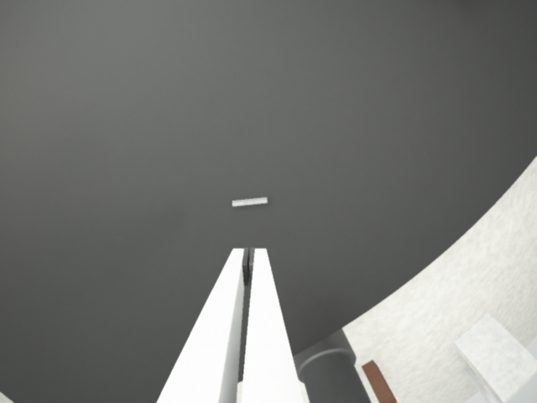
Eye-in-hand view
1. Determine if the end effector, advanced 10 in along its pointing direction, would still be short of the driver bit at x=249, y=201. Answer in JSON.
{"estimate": false}
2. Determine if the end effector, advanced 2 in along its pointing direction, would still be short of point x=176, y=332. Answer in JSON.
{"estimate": true}
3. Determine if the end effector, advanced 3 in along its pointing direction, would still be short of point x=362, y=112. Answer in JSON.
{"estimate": true}
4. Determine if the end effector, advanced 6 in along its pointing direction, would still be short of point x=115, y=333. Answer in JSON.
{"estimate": false}
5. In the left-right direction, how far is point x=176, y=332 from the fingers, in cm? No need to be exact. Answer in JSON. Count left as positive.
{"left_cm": 10}
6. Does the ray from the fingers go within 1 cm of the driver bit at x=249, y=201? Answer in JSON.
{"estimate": false}
